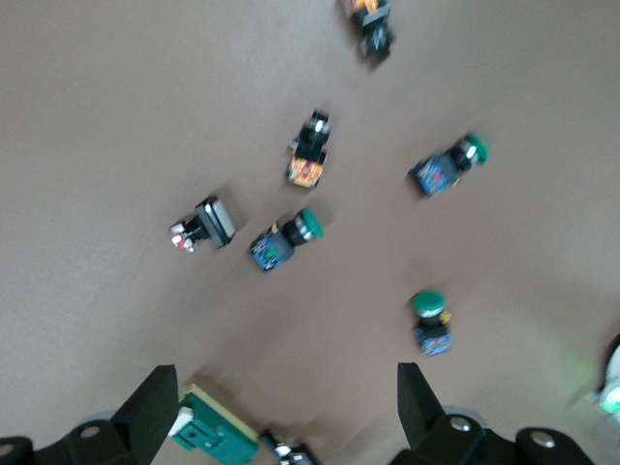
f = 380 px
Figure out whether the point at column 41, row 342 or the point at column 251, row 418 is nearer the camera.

Of the point at column 251, row 418 and the point at column 41, row 342, the camera is closer to the point at column 41, row 342.

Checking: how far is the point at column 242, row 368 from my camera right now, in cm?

From the lens, the point at column 242, row 368 is about 47.2cm away.

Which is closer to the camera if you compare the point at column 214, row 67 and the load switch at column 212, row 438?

Looking at the point at column 214, row 67 and the load switch at column 212, row 438, the camera sits closer to the point at column 214, row 67.

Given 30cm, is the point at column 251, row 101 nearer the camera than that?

Nope

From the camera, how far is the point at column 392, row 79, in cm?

Seen from the camera, the point at column 392, row 79 lies at a depth of 39.8cm.

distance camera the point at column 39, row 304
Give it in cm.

Along the camera's viewing axis, the point at column 39, row 304 is 41.5cm out.

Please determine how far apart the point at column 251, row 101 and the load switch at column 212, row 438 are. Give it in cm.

From the point at column 251, row 101 to the load switch at column 212, row 438 it is 39.5cm.

